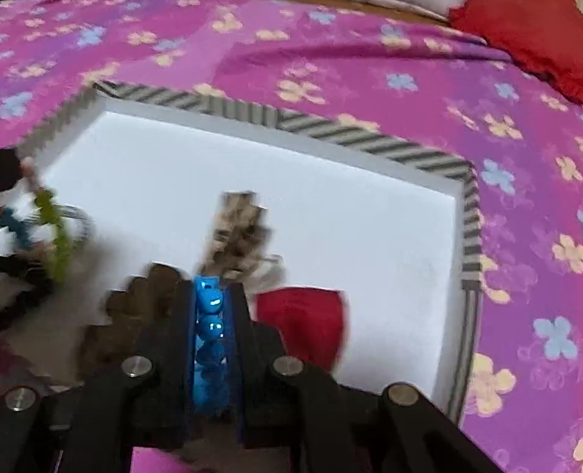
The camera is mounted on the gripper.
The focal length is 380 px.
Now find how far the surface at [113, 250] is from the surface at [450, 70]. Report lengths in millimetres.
Around 420 millimetres.
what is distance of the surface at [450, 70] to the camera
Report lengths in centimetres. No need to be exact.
Maybe 40 centimetres.
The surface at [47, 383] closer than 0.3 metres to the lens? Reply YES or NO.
YES
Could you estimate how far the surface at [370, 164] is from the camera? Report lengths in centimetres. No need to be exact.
Its depth is about 27 centimetres.
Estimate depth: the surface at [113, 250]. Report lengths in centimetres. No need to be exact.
I'd say 22 centimetres.
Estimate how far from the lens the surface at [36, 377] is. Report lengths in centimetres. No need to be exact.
16 centimetres from the camera.
